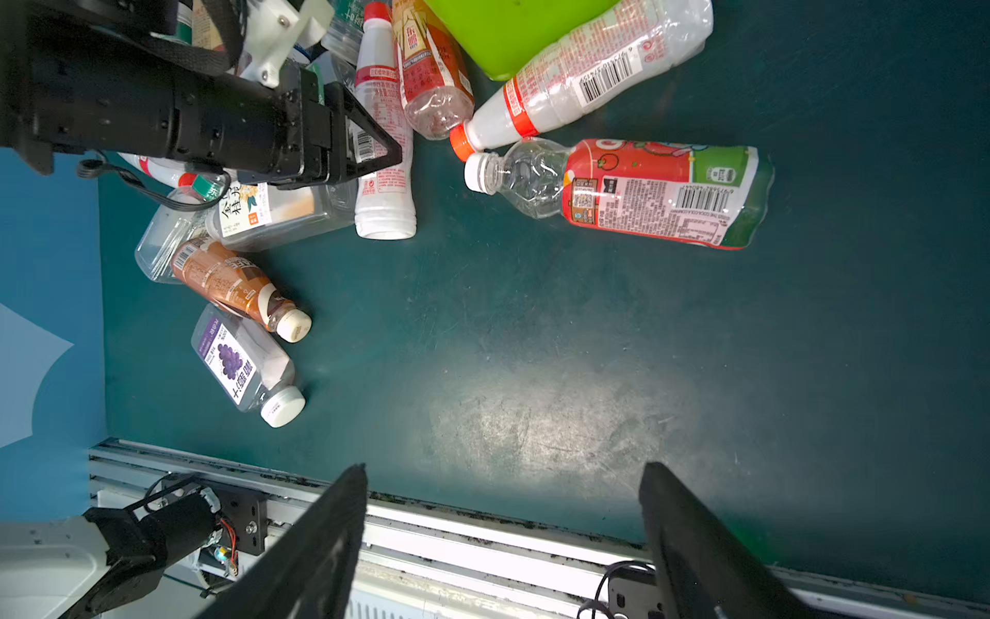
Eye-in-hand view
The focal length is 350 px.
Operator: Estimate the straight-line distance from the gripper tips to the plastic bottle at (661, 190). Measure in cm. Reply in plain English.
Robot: Around 19.7 cm, I'd say.
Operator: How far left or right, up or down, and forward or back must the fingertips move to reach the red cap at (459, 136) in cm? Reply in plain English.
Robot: Go 3.0 cm left, 6.1 cm up and 26.9 cm forward.
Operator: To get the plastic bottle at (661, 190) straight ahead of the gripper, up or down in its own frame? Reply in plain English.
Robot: To aim directly at the plastic bottle at (661, 190), the end effector must shift, in its own frame, up.
